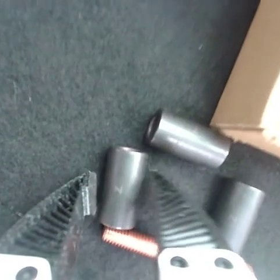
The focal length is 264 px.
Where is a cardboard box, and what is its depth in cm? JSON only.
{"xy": [269, 87], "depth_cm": 10.5}
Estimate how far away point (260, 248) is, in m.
0.149
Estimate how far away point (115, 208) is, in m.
0.127
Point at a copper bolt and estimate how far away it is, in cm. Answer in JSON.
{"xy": [126, 241], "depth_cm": 13.3}
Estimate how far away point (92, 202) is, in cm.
12.6
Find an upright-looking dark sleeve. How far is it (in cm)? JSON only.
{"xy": [122, 189], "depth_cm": 12.4}
